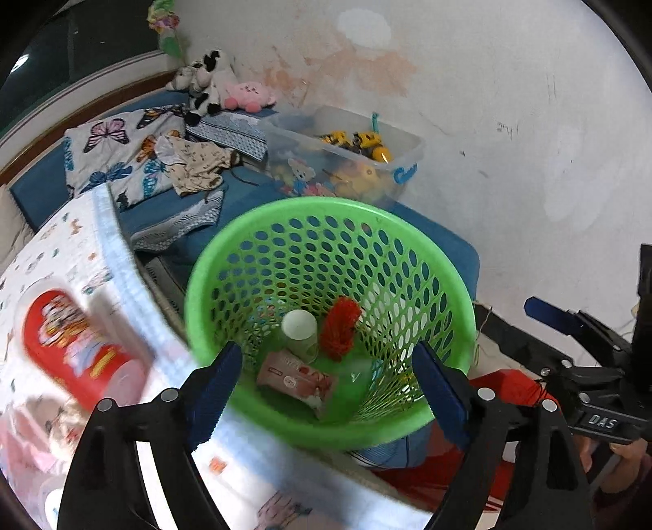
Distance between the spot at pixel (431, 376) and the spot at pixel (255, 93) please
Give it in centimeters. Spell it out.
One hundred twelve centimetres.
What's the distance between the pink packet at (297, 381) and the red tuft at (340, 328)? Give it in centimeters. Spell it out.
Eleven centimetres.
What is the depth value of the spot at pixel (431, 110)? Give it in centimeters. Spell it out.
Fifty-eight centimetres.
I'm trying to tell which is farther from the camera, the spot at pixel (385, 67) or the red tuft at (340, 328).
The spot at pixel (385, 67).
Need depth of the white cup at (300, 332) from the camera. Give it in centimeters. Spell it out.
Thirty-six centimetres.
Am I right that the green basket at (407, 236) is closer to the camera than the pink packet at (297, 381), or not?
Yep.
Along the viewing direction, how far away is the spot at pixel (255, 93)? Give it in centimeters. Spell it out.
Eighty centimetres.
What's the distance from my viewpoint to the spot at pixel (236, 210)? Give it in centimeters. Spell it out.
Seventy-three centimetres.
